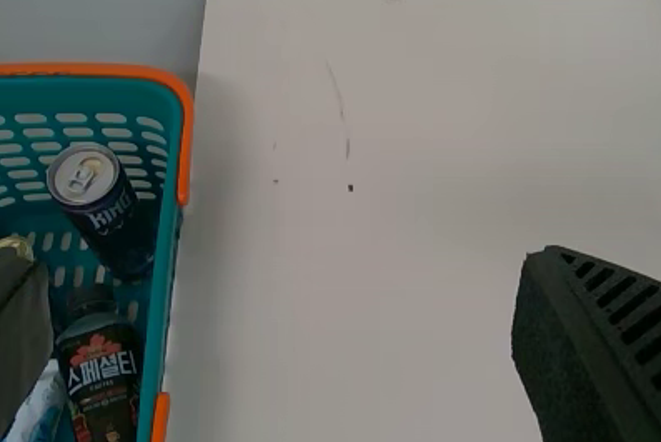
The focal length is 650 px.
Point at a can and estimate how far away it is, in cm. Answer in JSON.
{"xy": [90, 189], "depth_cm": 48.6}
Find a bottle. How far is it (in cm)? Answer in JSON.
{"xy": [99, 347], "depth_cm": 51.5}
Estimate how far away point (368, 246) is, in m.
0.480
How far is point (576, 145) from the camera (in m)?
0.520
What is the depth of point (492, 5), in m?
0.586
